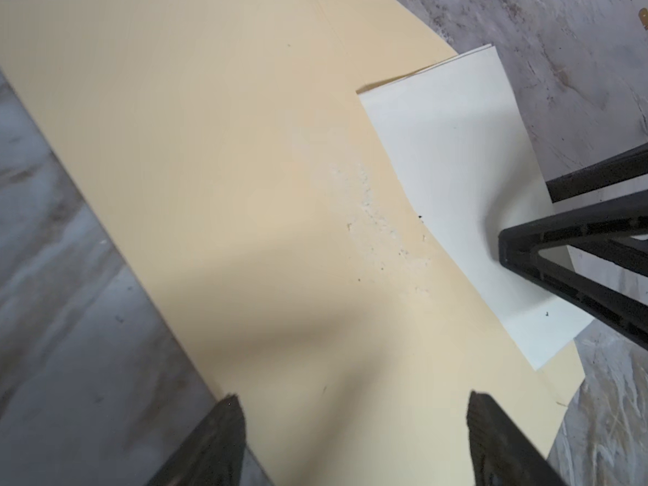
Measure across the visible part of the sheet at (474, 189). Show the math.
Physical size: about 13.7 cm
Edge pixels: (426, 69), (544, 363)
Apparent size = sqrt((544 - 426)^2 + (363 - 69)^2) = 317 px
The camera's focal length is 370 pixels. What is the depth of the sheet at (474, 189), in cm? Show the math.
Depth = focal length * physical size / apparent size = 370 * 13.7 / 317 = 16.0 cm
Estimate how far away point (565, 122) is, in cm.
25.2
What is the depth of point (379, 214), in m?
0.14
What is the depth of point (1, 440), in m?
0.07
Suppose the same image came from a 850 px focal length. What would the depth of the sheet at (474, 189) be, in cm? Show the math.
Depth = focal length * physical size / apparent size = 850 * 13.7 / 317 = 36.7 cm
